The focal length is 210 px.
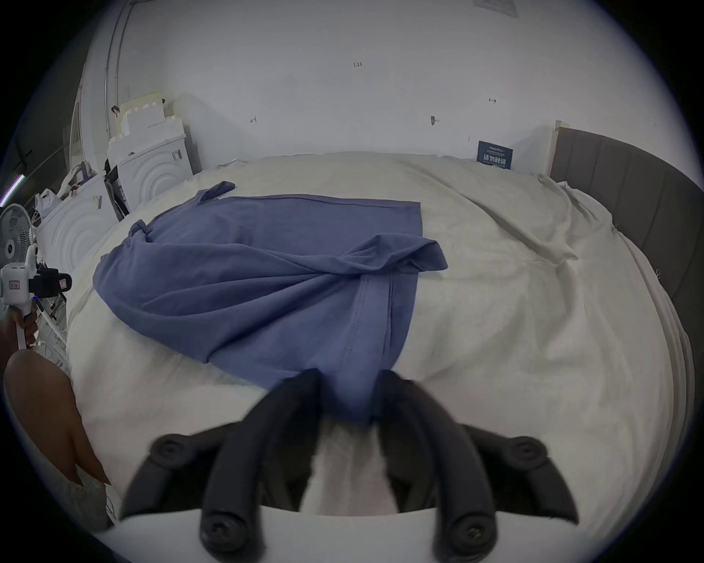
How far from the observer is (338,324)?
0.454 ft

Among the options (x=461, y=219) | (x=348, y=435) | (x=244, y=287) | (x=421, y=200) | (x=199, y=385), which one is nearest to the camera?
(x=348, y=435)

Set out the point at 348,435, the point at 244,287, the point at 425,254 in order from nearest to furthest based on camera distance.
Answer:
the point at 348,435 < the point at 244,287 < the point at 425,254

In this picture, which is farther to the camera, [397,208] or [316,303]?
[397,208]

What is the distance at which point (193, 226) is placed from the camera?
284 millimetres

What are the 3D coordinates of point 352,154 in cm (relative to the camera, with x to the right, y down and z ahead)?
(0.0, -48.2, 69.7)

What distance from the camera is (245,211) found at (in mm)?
301

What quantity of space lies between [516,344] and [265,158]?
1.15m

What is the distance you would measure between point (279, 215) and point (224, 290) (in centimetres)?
16.0

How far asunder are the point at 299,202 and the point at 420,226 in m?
0.19

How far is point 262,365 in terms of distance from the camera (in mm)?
119

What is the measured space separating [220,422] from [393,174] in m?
0.49

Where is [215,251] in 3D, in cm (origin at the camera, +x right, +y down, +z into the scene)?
(-13.5, -3.0, 17.6)

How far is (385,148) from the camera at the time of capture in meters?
0.85

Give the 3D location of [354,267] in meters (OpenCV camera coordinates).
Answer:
(0.002, -0.011, 0.163)

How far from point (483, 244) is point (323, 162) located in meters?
0.55

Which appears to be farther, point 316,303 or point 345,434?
point 316,303

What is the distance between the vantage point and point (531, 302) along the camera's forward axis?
14.2cm

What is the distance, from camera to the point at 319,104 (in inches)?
30.29

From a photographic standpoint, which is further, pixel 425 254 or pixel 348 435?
pixel 425 254

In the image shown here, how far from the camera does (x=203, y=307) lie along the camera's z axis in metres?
0.14

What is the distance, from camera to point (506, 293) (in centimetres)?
15.4
